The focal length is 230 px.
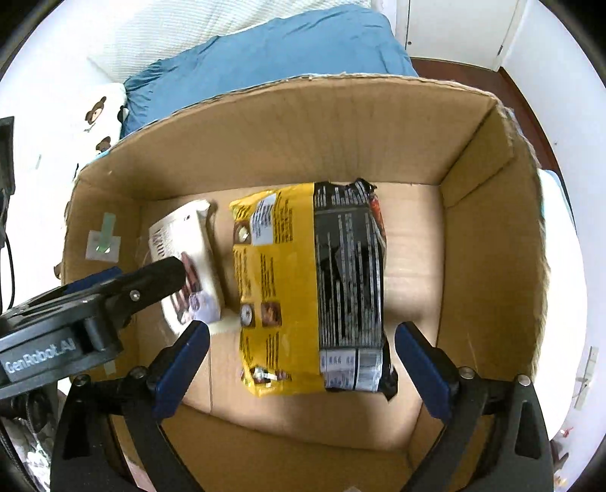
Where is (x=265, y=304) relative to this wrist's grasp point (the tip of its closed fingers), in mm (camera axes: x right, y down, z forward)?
(-22, -9, 3)

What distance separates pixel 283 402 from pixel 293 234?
0.436ft

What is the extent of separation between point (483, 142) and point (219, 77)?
0.961m

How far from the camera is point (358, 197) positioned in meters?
0.124

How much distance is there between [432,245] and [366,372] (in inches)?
3.68

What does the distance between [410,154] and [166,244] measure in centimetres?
19.1

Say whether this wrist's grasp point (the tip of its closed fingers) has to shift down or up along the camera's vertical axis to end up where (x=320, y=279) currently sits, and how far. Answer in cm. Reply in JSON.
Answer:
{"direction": "up", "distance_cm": 2.4}

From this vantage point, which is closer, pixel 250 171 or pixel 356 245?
pixel 356 245

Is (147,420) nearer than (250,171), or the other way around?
(147,420)

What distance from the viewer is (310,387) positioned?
0.130 metres

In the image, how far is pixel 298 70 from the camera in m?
0.586

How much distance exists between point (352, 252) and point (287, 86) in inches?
3.55

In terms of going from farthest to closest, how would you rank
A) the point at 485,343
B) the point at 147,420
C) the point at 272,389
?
the point at 272,389, the point at 485,343, the point at 147,420

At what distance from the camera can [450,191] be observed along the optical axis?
0.439 ft

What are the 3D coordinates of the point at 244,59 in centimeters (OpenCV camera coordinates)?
(-22.5, -77.6, 65.5)

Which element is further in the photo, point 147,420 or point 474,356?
point 474,356

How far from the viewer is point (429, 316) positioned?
0.459 feet

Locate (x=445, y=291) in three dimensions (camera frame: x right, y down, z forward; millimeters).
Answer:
(101, 25, 140)

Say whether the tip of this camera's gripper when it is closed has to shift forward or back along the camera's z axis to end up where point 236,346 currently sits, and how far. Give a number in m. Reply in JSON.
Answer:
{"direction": "forward", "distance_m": 0.043}

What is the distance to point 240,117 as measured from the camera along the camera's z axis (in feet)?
0.360

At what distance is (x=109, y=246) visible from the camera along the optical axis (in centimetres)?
19.1

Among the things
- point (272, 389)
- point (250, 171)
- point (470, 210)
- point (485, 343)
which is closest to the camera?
point (485, 343)

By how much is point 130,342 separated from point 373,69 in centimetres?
83.9

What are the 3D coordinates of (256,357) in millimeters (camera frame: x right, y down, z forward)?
(-28, 63, 135)

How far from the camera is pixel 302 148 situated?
0.453 ft

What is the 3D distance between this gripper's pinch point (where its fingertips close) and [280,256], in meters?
0.038

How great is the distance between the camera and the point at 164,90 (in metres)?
0.737
